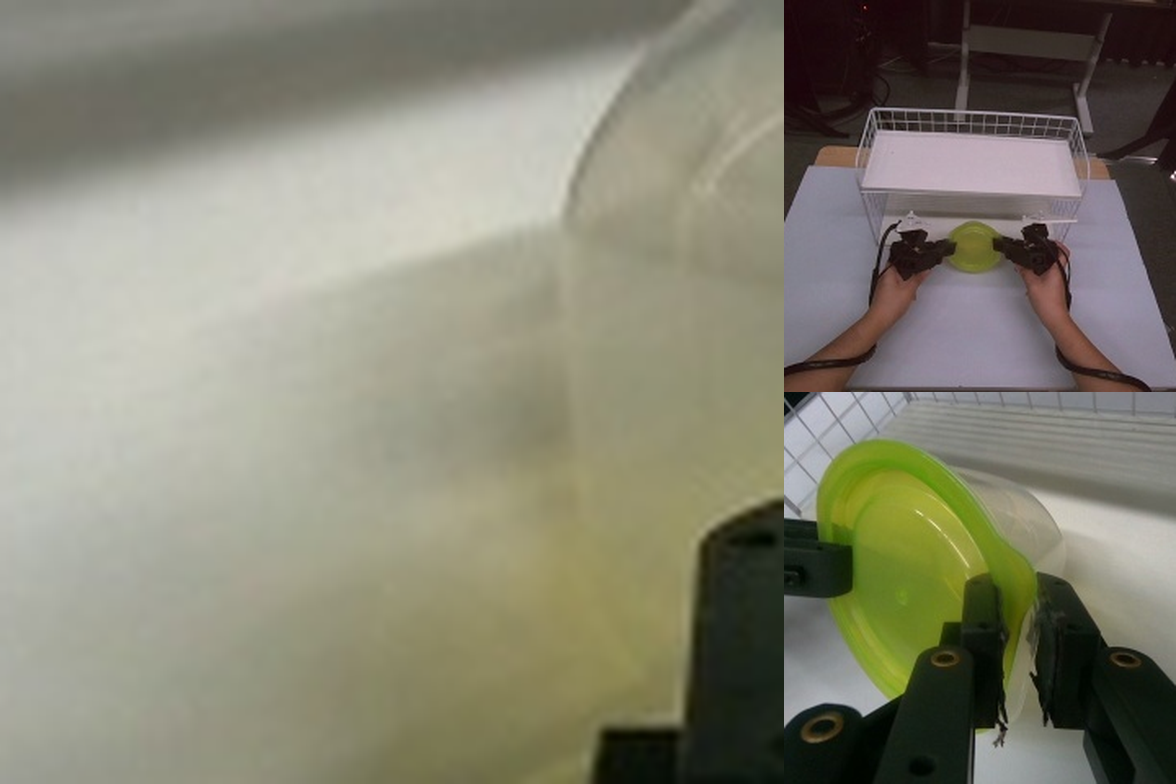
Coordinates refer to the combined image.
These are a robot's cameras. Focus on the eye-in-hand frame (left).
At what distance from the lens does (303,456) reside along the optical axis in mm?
170

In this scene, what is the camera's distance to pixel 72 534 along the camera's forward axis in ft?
0.525

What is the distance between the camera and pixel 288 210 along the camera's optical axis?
192mm

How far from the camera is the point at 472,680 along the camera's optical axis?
6.12 inches

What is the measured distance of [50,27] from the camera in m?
0.205

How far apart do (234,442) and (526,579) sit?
1.22 inches

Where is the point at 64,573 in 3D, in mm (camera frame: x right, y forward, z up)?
(-28, 157, -16)

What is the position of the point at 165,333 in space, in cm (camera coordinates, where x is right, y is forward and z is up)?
(-2.1, 17.7, 0.5)

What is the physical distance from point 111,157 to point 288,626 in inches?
2.40

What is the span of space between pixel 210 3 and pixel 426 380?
0.197 ft

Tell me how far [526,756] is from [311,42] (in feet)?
0.319

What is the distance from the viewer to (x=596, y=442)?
0.560 ft

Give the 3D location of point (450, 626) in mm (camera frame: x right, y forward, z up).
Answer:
(6, 159, -22)

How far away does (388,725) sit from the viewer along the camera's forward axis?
15.1 centimetres

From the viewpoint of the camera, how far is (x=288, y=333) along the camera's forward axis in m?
0.180

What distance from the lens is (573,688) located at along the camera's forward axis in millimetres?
157

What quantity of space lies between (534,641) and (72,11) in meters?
0.094
